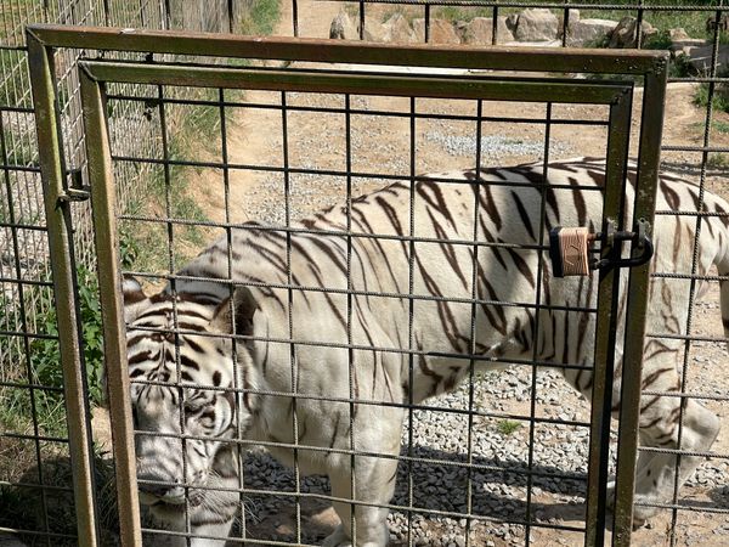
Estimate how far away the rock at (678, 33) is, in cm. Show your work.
Edge pixels: (669, 37), (687, 33)
Actual size ≈ 23.6 cm
Apparent size = sqrt((687 - 669)^2 + (37 - 33)^2) = 18 px
Focal length ≈ 1030 px
Distance = focal length * actual size / apparent size = 1030 * 23.6 / 18 = 1350.4 cm
